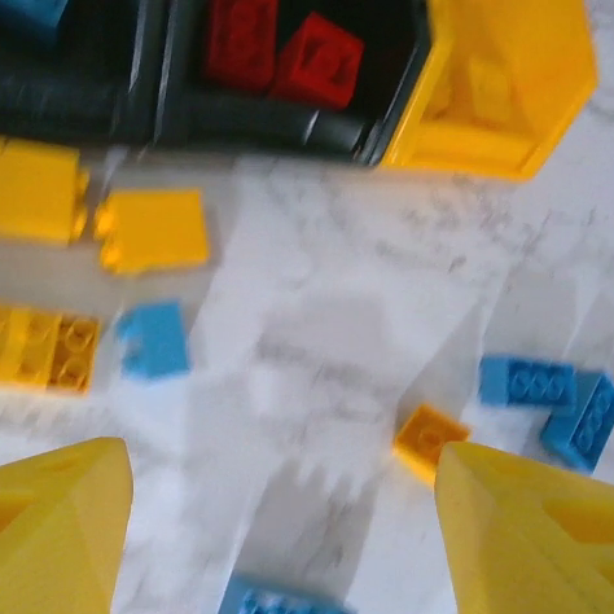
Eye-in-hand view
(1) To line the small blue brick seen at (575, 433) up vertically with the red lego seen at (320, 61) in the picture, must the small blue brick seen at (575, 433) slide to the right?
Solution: no
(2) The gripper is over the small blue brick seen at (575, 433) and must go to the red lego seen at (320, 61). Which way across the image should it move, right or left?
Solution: left
